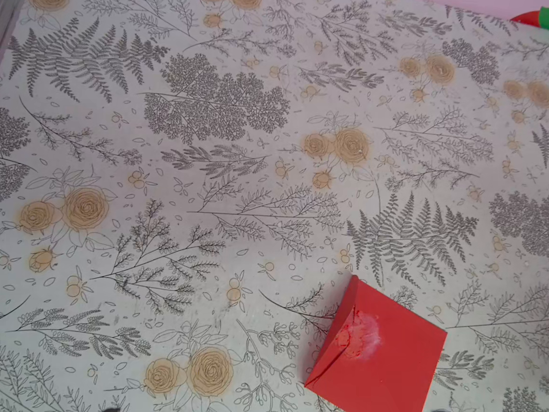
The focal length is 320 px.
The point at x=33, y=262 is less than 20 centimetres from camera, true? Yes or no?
no
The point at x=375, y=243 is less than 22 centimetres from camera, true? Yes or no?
no
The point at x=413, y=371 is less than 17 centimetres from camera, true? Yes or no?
no
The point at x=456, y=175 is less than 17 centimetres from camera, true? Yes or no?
no
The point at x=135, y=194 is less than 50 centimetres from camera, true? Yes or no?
yes
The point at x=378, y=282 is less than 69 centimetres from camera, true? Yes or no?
yes
